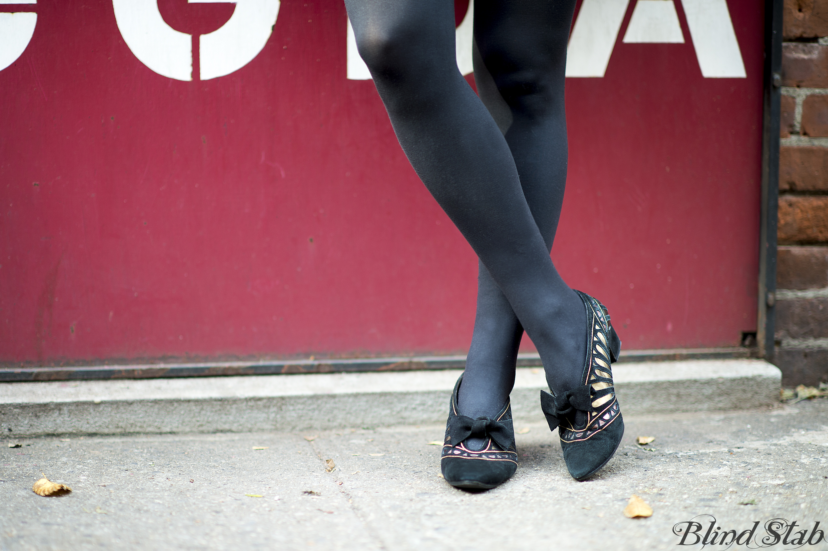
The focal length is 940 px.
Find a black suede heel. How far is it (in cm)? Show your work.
Location: (589, 401)
Edge pixels: (580, 479), (600, 303)
Span in the image = √((600 - 580)² + (479 - 303)²) = 177 px
True span ≈ 19.7 cm
Depth = focal length × true span / span in the image = 940 × 19.7 / 177 = 104.6 cm
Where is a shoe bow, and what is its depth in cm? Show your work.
Location: (478, 430)
Edge pixels: (449, 427), (511, 435)
Span in the image = √((511 - 449)² + (435 - 427)²) = 63 px
True span ≈ 6.9 cm
Depth = focal length × true span / span in the image = 940 × 6.9 / 63 = 103.0 cm
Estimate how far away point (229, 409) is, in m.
1.272
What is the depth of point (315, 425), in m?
1.289
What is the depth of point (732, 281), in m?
1.421
